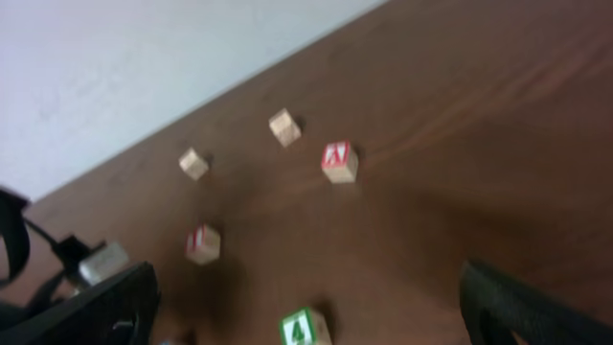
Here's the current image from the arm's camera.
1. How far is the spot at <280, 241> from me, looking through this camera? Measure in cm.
34.8cm
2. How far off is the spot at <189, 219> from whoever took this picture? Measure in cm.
45.0cm
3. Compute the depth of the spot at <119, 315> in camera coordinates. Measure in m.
0.079m
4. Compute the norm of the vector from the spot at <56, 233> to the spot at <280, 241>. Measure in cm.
56.8cm
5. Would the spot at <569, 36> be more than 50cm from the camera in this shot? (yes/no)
no
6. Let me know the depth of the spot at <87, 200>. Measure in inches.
26.0in
